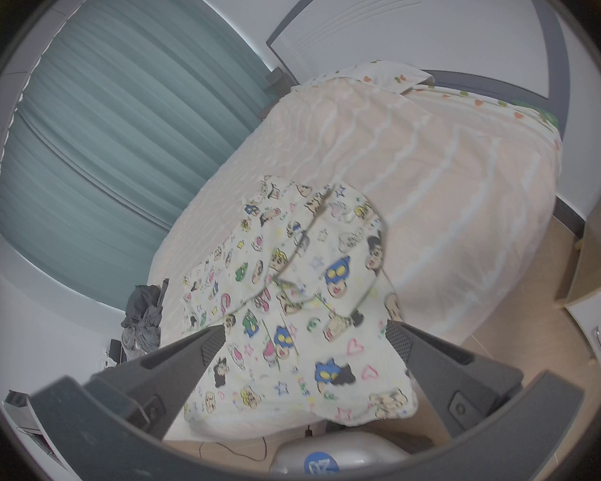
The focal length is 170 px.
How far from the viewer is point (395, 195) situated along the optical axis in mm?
254

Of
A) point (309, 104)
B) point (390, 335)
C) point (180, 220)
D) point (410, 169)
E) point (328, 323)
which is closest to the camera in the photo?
point (390, 335)

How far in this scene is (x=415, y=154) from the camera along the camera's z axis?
0.836 ft

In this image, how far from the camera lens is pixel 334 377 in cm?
17.9

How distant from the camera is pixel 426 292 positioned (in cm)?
17.3

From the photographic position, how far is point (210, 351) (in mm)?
74

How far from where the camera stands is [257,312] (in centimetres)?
30.0

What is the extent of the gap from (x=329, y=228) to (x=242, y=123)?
1583 mm

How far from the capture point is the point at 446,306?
0.154 metres

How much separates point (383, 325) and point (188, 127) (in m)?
1.748

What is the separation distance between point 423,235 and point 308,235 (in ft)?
0.618

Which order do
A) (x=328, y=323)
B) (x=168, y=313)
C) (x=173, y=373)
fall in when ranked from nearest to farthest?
(x=173, y=373) → (x=328, y=323) → (x=168, y=313)

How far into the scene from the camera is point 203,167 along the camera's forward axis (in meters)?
1.378

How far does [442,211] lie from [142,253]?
2294 millimetres

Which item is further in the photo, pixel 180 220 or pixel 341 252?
pixel 180 220

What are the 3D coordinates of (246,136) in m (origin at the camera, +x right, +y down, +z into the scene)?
(-0.497, -0.953, 1.402)

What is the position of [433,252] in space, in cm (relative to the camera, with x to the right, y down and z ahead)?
(17.0, 1.5, 18.6)

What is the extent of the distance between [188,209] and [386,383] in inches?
57.31

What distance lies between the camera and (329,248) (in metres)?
0.274

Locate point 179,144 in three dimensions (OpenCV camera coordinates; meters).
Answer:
(-1.032, -0.817, 1.168)

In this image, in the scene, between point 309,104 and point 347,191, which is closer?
point 347,191

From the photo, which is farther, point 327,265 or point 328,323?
point 327,265

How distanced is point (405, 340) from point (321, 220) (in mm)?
252
